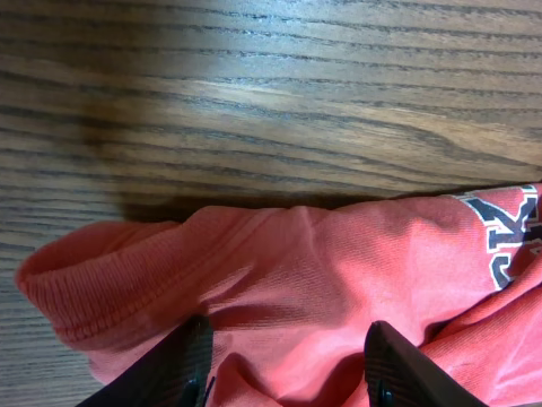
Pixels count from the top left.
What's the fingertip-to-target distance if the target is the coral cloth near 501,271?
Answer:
Approx. 100 mm.
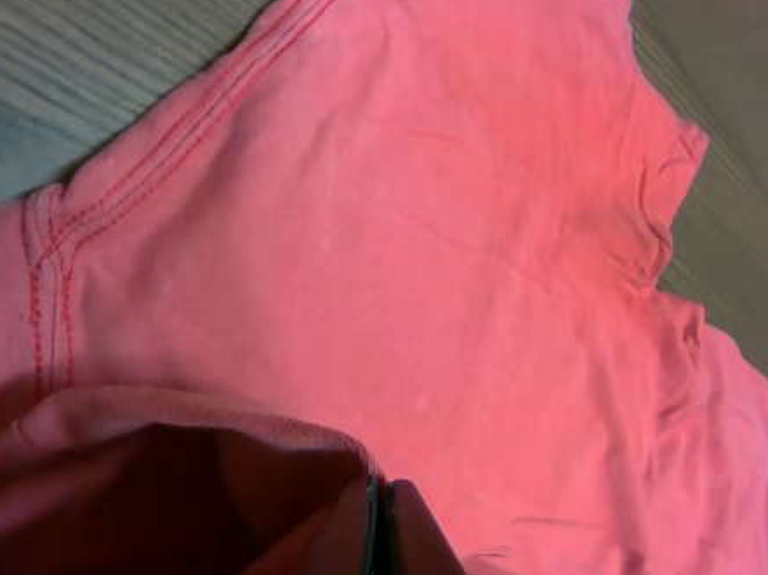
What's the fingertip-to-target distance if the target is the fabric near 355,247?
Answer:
Approx. 119 mm.
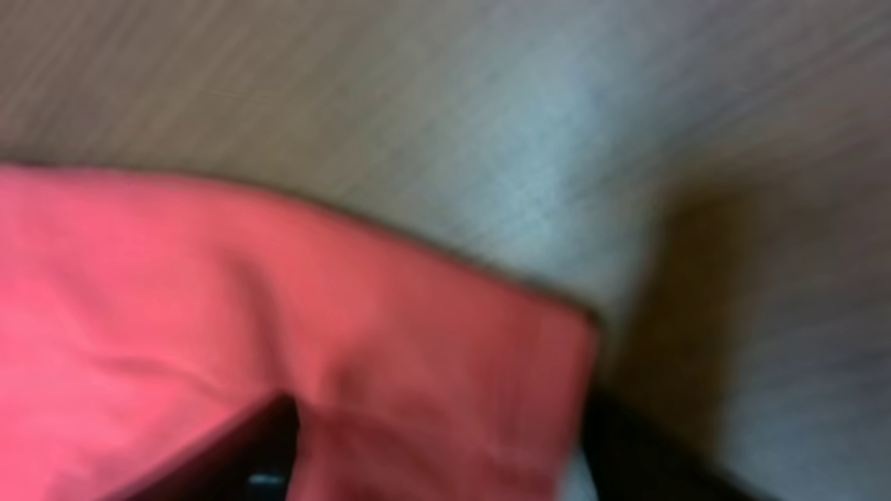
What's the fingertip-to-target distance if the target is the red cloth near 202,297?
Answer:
Approx. 78 mm.
